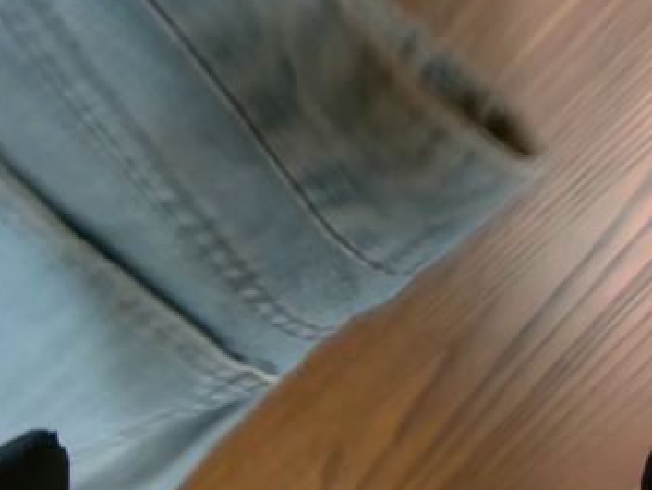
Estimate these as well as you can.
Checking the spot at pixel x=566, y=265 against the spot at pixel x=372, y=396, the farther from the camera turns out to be the spot at pixel x=372, y=396.
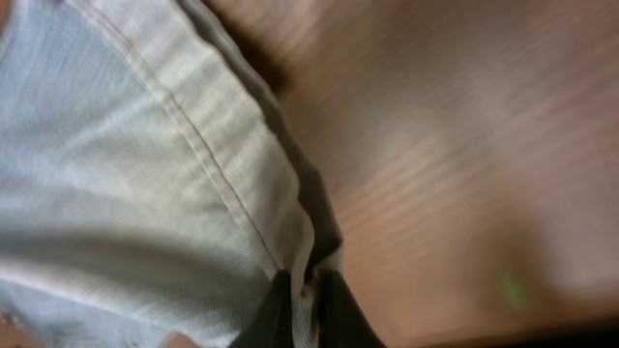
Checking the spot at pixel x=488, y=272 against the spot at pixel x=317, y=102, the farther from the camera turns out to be the spot at pixel x=488, y=272.
